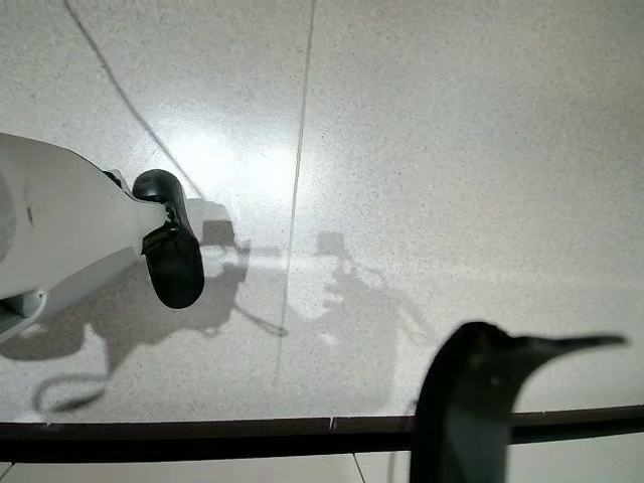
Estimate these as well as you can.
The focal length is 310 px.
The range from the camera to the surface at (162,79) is 259 millimetres.
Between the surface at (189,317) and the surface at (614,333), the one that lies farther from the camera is the surface at (614,333).
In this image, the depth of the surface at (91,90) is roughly 255 millimetres.
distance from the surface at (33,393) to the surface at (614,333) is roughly 519 millimetres
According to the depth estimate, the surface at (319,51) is 271 millimetres from the camera.
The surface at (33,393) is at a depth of 260 millimetres.
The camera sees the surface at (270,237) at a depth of 273 millimetres.
